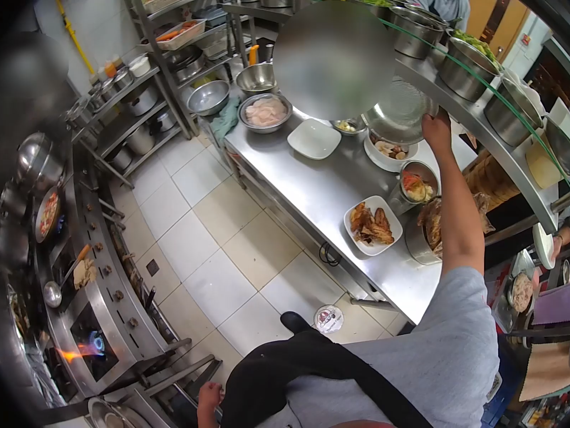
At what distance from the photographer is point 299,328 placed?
1.30 m

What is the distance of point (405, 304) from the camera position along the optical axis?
20.92 inches

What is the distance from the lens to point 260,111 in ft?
2.31

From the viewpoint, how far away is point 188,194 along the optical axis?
5.506ft

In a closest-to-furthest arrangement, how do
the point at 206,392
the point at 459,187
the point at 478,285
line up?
the point at 478,285, the point at 459,187, the point at 206,392

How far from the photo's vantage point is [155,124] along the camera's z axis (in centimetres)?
151.1

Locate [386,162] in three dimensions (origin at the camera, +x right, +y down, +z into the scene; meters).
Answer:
(0.342, -0.174, 0.667)

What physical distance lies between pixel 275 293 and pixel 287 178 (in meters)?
0.79

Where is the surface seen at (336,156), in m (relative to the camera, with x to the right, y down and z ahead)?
(0.169, -0.193, 0.699)

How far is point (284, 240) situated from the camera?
4.741 ft

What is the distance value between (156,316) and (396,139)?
163.1 cm

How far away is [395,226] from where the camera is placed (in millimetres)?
572

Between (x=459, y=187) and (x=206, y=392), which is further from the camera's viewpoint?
(x=206, y=392)

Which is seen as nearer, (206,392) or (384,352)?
(384,352)

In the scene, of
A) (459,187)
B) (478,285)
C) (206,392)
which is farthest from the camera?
(206,392)

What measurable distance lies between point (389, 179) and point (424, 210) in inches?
9.18

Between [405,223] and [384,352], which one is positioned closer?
[384,352]

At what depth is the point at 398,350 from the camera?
0.20 meters

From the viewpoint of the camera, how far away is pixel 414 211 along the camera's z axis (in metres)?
0.60

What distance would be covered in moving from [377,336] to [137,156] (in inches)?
96.58

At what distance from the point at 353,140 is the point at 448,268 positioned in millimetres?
554

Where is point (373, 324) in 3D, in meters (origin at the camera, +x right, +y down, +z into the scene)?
(0.594, 0.763, 1.279)

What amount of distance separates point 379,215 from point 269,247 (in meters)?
0.97
